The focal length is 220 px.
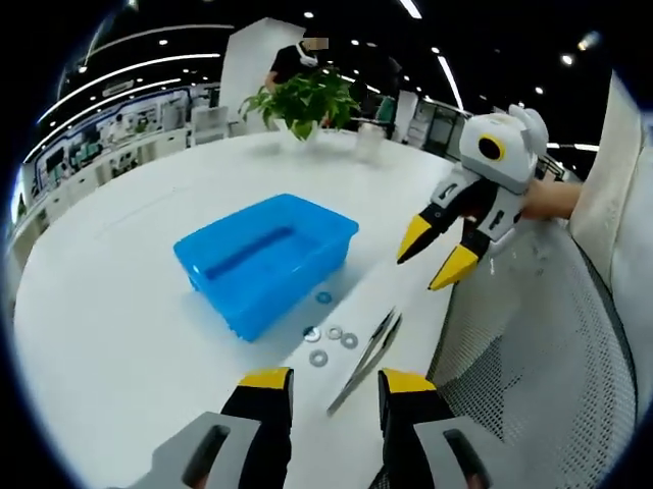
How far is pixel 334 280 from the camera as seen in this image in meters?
0.243

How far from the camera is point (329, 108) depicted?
545 mm

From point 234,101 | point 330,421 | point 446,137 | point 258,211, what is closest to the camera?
point 330,421

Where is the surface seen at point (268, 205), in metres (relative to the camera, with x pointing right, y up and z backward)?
(-0.088, 0.076, -0.255)

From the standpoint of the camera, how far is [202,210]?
319 mm

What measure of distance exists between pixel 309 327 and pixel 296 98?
650 millimetres

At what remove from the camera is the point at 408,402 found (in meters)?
0.071

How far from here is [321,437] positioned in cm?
11.9

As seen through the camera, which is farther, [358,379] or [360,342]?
[360,342]

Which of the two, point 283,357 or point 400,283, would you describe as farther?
point 400,283

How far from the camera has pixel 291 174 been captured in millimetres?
495

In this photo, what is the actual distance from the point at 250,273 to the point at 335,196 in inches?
10.36

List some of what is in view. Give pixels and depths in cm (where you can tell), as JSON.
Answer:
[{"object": "mesh chair", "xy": [532, 367]}, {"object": "tweezers", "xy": [367, 358], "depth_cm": 17.6}, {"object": "washers", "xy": [335, 332], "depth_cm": 19.3}, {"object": "container", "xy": [267, 260], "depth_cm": 24.7}]

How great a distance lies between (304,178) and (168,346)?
1.462ft

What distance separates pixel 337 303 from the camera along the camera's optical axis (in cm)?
21.9

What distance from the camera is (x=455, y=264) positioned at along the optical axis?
161 mm

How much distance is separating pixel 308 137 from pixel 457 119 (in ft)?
16.900

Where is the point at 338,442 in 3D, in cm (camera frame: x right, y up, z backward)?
(0.0, -12.8, -11.7)
